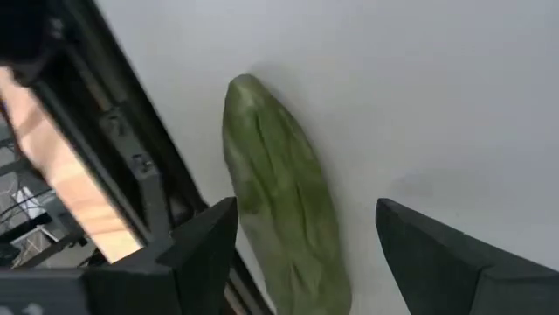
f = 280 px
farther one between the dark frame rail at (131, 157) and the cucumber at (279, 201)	the dark frame rail
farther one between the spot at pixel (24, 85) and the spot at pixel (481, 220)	the spot at pixel (24, 85)
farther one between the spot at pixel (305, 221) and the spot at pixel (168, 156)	the spot at pixel (168, 156)
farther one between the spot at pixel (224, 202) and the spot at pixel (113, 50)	the spot at pixel (113, 50)
